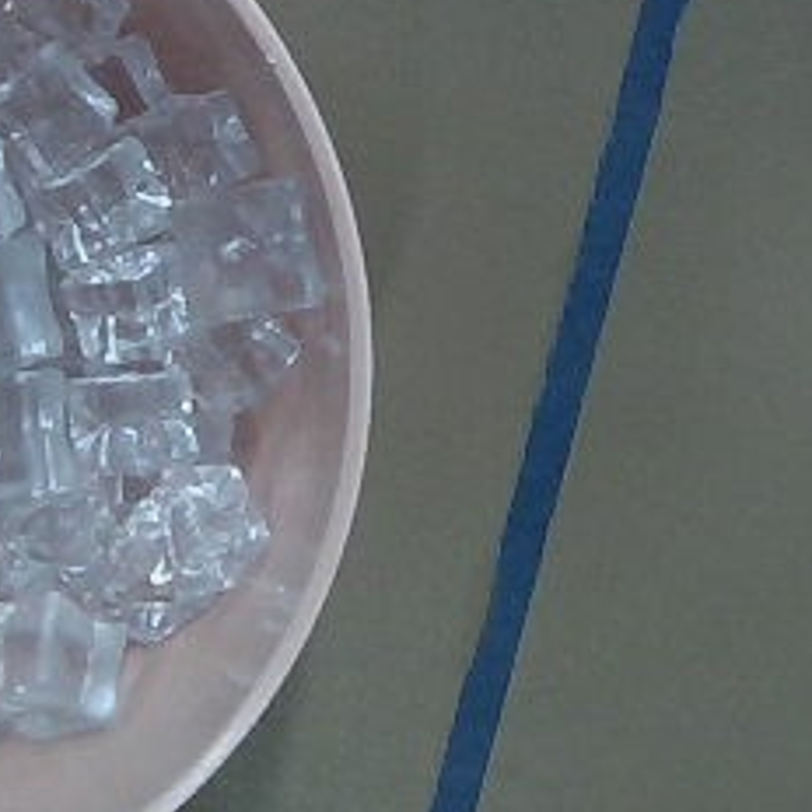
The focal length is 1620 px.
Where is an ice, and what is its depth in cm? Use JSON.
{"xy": [40, 666], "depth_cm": 31.1}
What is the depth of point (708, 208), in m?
0.358
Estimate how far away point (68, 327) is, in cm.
30.6
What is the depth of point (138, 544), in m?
0.312
